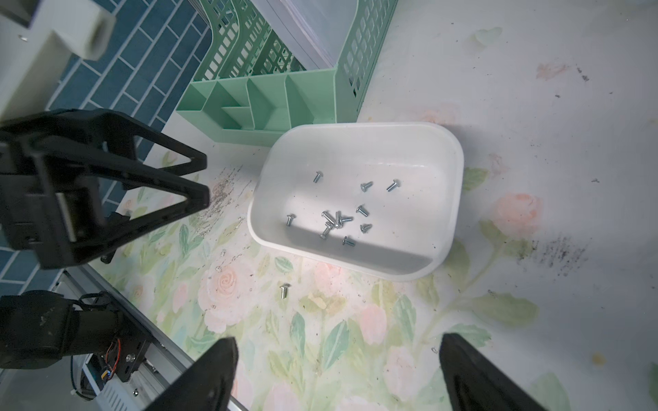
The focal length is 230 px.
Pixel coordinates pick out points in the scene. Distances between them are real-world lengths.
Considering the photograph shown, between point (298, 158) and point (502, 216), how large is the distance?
11.12 inches

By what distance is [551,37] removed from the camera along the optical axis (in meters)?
0.297

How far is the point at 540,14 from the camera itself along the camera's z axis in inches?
12.32

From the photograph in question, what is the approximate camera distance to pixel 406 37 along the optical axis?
0.391 metres

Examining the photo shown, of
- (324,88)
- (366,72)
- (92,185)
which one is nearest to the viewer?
(92,185)

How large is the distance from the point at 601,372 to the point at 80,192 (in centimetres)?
38.8

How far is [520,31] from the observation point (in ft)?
1.035

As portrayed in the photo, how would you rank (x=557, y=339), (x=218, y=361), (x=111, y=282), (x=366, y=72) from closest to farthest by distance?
(x=218, y=361) < (x=557, y=339) < (x=366, y=72) < (x=111, y=282)

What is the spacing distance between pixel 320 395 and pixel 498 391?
0.830ft

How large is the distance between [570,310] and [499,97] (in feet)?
0.781

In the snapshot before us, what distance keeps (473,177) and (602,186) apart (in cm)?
11.1

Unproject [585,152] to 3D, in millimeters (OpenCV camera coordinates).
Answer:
(267, -58, 242)

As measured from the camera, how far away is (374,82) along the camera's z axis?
1.264 feet

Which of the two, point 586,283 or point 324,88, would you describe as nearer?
point 586,283

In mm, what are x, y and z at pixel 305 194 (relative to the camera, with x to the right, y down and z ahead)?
(-39, -26, 360)

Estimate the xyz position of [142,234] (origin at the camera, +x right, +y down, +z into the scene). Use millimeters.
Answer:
(-123, 13, 151)

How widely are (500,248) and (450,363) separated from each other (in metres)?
0.206

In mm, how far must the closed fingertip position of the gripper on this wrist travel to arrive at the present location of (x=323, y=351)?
208

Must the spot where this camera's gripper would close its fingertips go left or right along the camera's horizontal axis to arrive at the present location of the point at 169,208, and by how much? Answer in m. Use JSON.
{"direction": "left", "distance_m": 0.113}

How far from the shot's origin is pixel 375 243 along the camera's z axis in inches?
11.46

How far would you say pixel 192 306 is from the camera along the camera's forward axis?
373 mm

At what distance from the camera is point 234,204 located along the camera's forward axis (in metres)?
0.416

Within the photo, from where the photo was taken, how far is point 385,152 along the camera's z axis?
1.026ft

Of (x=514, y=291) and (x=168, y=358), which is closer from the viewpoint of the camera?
(x=514, y=291)

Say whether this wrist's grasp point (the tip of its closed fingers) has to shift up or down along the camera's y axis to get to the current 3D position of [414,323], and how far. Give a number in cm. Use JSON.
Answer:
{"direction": "down", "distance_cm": 6.1}

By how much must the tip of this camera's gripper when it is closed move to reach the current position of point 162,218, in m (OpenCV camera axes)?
(-0.116, -0.046, 0.063)

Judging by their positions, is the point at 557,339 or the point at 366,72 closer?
the point at 557,339
